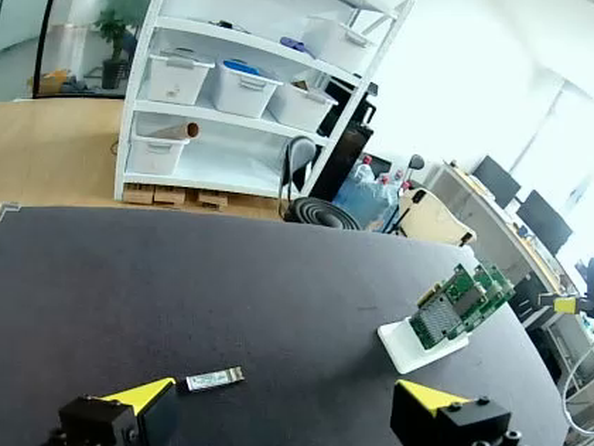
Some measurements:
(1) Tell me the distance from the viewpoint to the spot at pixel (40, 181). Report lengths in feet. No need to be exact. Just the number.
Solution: 4
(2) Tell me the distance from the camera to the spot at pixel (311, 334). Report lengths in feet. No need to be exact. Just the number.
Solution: 1
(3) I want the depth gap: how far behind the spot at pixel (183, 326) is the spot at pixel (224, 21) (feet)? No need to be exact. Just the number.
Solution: 3
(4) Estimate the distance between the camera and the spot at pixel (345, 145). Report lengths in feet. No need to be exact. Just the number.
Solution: 7
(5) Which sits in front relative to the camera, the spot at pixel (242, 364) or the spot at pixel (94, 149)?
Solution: spot at pixel (242, 364)
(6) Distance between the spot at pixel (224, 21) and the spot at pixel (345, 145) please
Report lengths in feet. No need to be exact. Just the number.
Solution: 4
